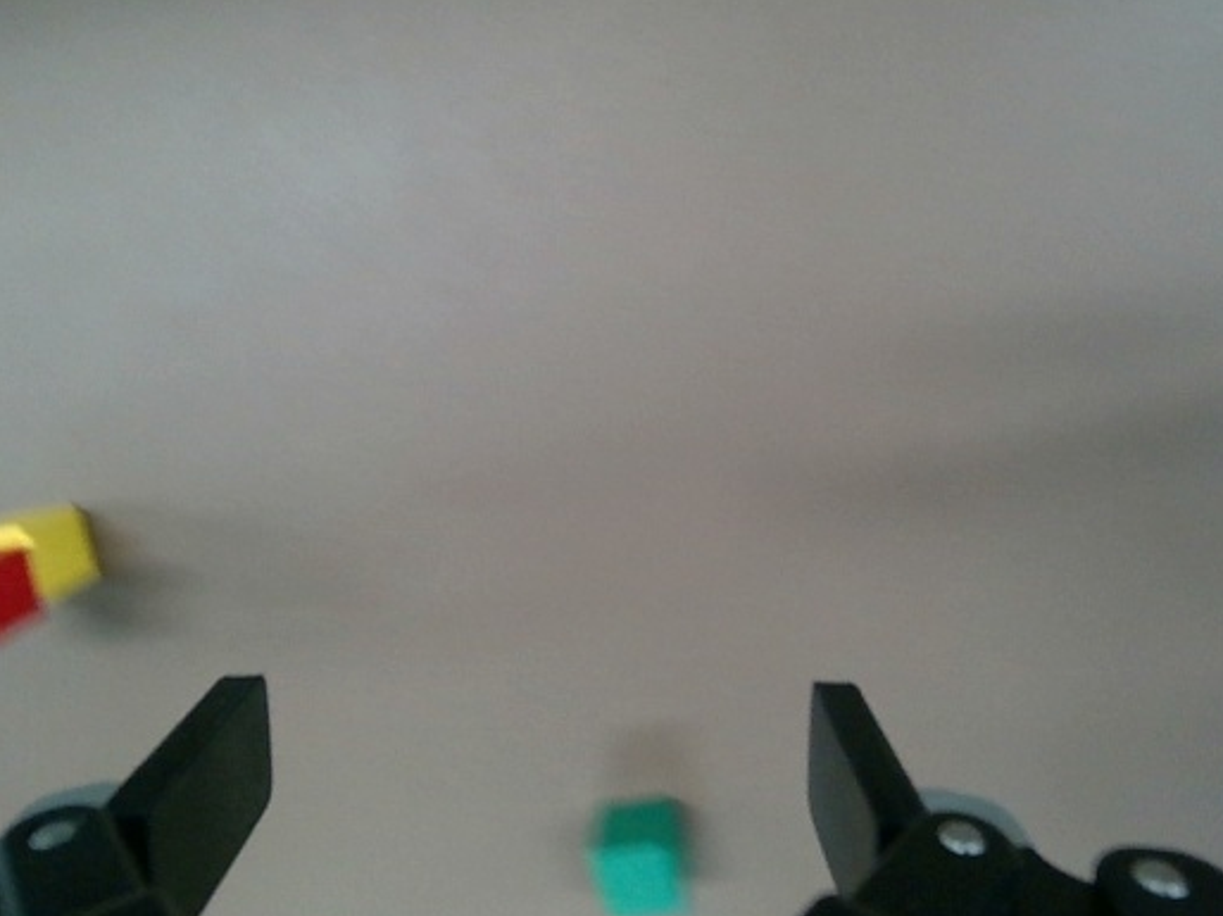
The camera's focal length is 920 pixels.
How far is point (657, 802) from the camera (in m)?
0.599
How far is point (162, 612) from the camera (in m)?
0.627
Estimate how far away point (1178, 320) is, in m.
0.507
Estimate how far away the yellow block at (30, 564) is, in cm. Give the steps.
Real size ≈ 5.8 cm
Endpoints: (17, 515), (40, 598)
Size in the image = √((40 − 17)² + (598 − 515)²) = 86 px
Depth = focal length × real size ÷ size in the image = 920 × 5.8 ÷ 86 = 62.0 cm
